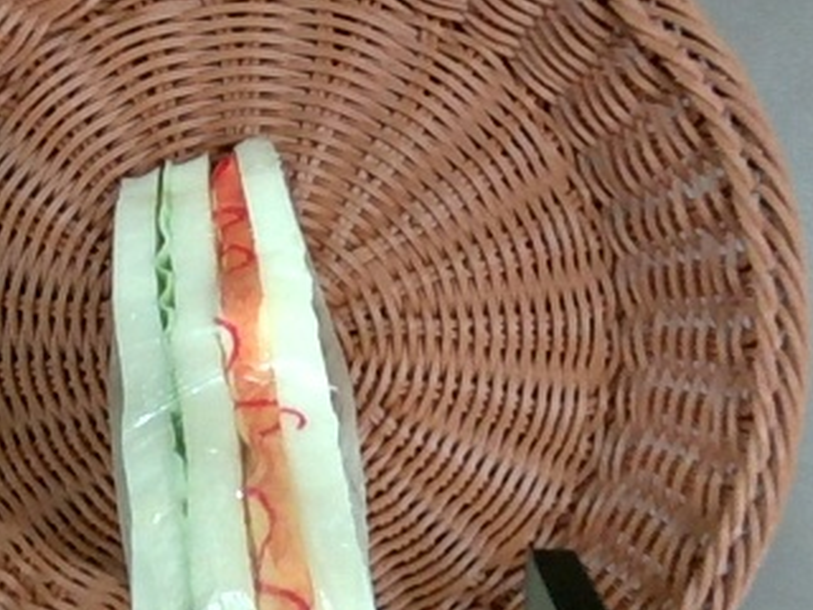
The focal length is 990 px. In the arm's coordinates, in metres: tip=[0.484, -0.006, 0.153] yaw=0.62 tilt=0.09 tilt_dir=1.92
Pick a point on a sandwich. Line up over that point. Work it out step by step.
Sandwich: pixel (237, 443)
Spot straight below the gripper: (255, 469)
Offset right in the image ≈ -0.004 m
Offset up in the image ≈ 0.004 m
Image right, in the arm's axes = (cos(yaw), sin(yaw)) = (cos(0.62), sin(0.62)) = (0.814, 0.581)
Image up, in the arm's axes = (-sin(yaw), cos(yaw)) = (-0.581, 0.814)
Move = offset right * image right + offset up * image up = -0.004 * (0.814, 0.581) + 0.004 * (-0.581, 0.814) = (-0.006, 0.001) m
Target = tip + move = (0.484, -0.006) + (-0.006, 0.001) = (0.478, -0.005) m
Distance to move = sqrt((-0.006)^2 + 0.001^2) = 0.006 m
Lined up before the move (within 0.02 m)? 0.006 < 0.02, so yes
